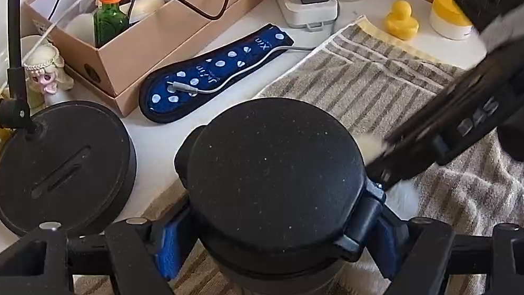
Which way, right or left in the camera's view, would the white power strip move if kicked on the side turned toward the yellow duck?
left
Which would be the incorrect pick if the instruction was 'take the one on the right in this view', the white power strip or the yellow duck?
the white power strip
